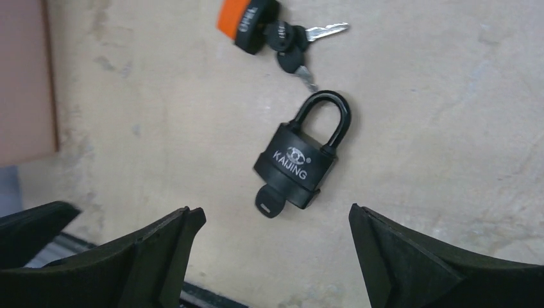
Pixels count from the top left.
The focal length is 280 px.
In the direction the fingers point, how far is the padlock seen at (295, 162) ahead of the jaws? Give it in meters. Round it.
0.06
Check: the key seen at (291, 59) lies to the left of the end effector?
nope
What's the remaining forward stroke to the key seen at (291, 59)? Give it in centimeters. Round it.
12
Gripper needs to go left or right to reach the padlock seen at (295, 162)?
right
